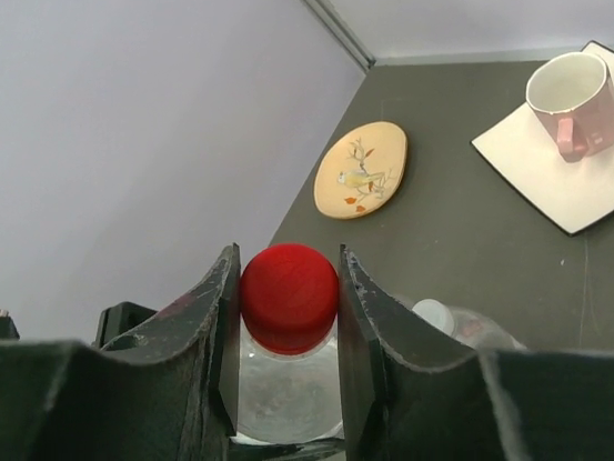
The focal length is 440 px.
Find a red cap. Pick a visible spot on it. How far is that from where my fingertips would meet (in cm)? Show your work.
Where the fingertips would meet: at (295, 257), depth ≈ 14.9 cm
Red cap: at (289, 297), depth ≈ 12.4 cm
Forward = object depth − fingertip depth = 12.4 − 14.9 = -2.5 cm
Right of the fingertips ≈ -0.1 cm
Down from the fingertips ≈ 0.8 cm
Distance = √(forward² + right² + down²) = √((-2.5)² + (-0.1)² + 0.8²) = 2.6 cm
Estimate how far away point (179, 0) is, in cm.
73.5
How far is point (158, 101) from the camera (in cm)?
74.7
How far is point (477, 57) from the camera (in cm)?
76.8
